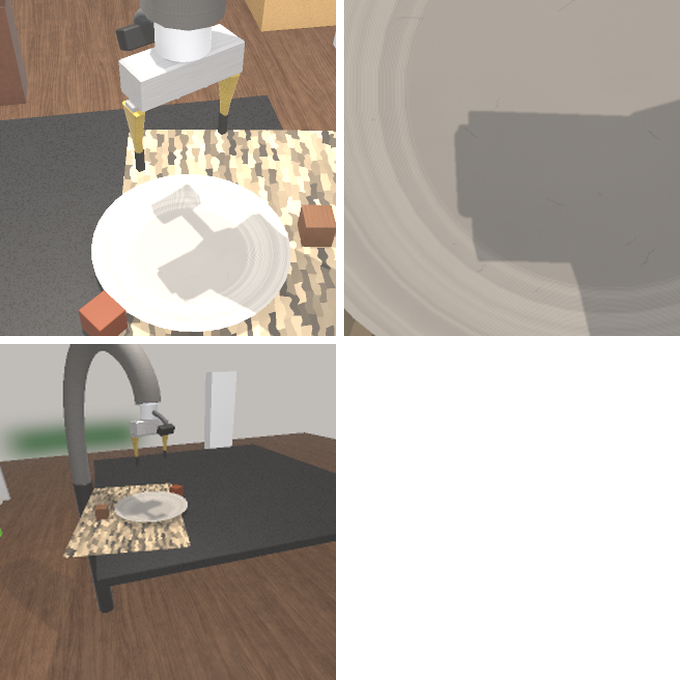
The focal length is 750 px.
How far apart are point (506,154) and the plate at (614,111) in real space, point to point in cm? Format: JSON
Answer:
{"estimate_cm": 4.4}
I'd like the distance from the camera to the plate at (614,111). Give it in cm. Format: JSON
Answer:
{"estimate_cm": 27.9}
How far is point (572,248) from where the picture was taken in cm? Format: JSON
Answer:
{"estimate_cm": 30.2}
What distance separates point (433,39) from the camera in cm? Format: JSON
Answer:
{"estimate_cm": 27.6}
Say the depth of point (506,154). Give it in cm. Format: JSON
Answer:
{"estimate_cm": 29.0}
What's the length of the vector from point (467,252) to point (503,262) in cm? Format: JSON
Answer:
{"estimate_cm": 1.5}
